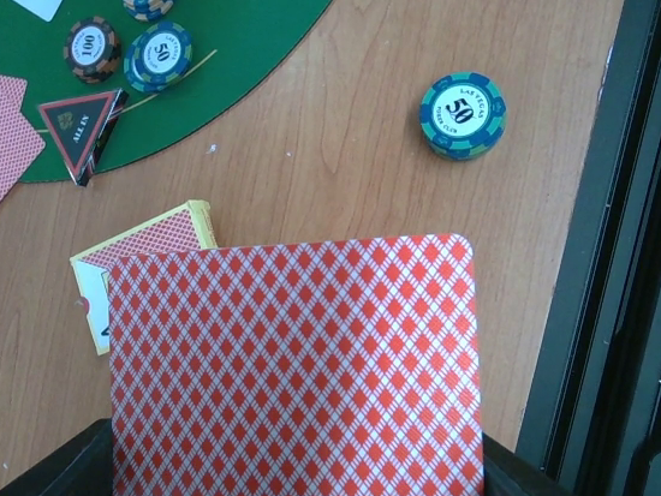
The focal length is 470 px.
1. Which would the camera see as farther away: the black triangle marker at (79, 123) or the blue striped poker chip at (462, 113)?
the black triangle marker
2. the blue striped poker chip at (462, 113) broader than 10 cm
no
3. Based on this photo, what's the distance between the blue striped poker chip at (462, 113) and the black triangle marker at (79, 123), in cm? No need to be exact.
24 cm
